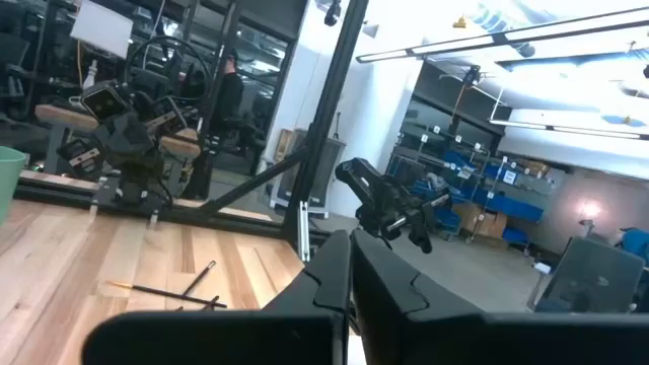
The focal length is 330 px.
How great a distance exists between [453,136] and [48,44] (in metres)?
5.160

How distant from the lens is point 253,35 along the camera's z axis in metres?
4.391

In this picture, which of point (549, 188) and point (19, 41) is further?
point (549, 188)

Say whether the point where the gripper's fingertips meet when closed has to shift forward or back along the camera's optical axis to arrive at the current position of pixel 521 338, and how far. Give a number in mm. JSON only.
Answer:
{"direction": "back", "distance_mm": 73}

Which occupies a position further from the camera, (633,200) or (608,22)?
(633,200)

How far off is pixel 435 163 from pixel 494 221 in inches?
49.90

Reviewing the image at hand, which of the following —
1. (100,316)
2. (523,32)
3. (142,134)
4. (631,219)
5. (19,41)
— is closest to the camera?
(100,316)

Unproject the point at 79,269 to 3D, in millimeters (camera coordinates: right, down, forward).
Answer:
(-342, 115, 448)

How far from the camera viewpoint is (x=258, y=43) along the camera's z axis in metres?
4.409

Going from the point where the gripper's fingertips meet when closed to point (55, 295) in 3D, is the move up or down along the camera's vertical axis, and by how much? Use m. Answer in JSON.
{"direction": "down", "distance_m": 0.111}

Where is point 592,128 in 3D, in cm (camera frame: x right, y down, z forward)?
(354.0, -77.0, 432.5)

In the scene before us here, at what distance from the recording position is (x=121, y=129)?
0.484 meters

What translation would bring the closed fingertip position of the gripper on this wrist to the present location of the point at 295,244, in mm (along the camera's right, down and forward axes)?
(-87, 124, 692)

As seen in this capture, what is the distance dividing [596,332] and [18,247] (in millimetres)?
623

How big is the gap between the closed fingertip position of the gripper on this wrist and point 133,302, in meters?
0.423

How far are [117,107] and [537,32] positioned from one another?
8.412 ft

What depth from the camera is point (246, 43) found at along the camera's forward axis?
14.444 feet

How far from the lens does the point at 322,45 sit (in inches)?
170.35

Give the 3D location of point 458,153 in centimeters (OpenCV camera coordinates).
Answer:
(202.1, -49.8, 502.2)

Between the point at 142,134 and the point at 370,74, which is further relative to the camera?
the point at 370,74

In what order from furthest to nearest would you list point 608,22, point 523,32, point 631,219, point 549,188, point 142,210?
point 549,188 > point 631,219 > point 523,32 > point 608,22 > point 142,210

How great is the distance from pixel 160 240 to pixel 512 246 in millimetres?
5637

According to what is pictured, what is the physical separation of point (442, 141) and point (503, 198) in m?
1.291

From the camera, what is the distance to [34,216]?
548mm

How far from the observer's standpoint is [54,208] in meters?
0.598

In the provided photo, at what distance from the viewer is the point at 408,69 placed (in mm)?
3969

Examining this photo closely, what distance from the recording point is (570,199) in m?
4.843
